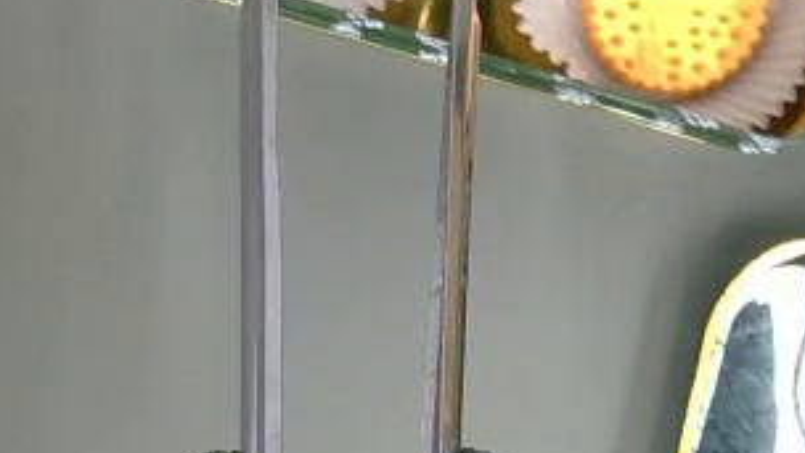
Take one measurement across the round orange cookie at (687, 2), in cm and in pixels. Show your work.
True span ≈ 4.8 cm
Edges: (583, 2), (769, 2)
Apparent span = 769 − 583 = 186 px
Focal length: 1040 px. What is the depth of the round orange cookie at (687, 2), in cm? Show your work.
Distance from the camera = focal length × true span ÷ apparent span = 1040 × 4.8 ÷ 186 = 26.8 cm
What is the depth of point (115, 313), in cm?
31.1
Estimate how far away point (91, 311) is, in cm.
31.1
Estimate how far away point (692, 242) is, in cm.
30.0
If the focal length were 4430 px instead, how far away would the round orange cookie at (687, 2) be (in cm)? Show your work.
Distance from the camera = focal length × true span ÷ apparent span = 4430 × 4.8 ÷ 186 = 114.3 cm
